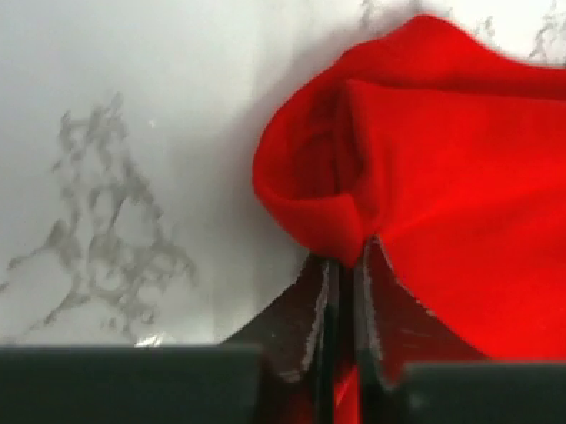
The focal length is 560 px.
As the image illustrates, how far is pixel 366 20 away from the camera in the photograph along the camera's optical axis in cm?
13.6

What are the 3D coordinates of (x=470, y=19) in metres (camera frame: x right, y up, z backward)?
(0.054, 0.055, -0.153)

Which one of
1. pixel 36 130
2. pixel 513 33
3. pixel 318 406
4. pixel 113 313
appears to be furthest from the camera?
pixel 513 33

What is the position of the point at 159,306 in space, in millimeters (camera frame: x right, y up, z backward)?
(-28, -22, -135)

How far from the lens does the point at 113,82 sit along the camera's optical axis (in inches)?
4.47

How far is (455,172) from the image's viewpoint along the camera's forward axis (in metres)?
0.15

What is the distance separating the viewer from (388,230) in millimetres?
149

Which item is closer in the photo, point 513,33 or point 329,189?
point 329,189

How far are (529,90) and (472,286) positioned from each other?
6.6cm

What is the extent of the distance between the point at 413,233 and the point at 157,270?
7.1cm

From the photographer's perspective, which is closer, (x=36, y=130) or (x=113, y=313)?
(x=36, y=130)

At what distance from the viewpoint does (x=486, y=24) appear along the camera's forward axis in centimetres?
15.7

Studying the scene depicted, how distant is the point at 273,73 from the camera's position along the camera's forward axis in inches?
5.09

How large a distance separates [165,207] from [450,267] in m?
0.09

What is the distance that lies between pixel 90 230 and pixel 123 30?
4.1 cm

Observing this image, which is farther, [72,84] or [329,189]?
[329,189]

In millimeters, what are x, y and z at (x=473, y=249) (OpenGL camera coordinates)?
(61, -12, -174)

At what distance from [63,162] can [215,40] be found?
3.9 cm

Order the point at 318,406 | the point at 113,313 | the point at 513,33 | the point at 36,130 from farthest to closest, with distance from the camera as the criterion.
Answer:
the point at 513,33 > the point at 113,313 > the point at 36,130 > the point at 318,406

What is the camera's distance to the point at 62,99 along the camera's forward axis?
0.361ft

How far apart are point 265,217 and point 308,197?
0.01 m

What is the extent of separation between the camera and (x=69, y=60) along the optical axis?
0.11 metres

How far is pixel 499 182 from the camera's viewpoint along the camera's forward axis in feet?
0.54
